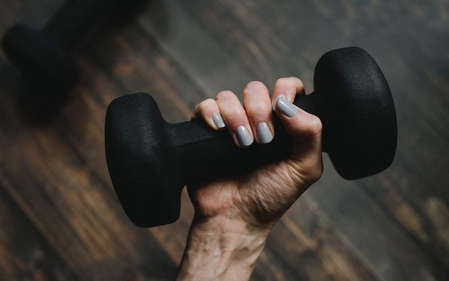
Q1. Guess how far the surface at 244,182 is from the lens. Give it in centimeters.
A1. 40.7 cm.

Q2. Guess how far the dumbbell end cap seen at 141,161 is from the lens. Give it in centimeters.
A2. 34.2 cm.

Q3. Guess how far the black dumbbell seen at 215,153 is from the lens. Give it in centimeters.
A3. 37.0 cm.

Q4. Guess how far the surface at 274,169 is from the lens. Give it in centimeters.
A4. 39.7 cm.

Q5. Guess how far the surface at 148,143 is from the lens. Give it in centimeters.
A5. 34.5 cm.

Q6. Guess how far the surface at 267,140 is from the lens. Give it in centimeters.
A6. 36.3 cm.

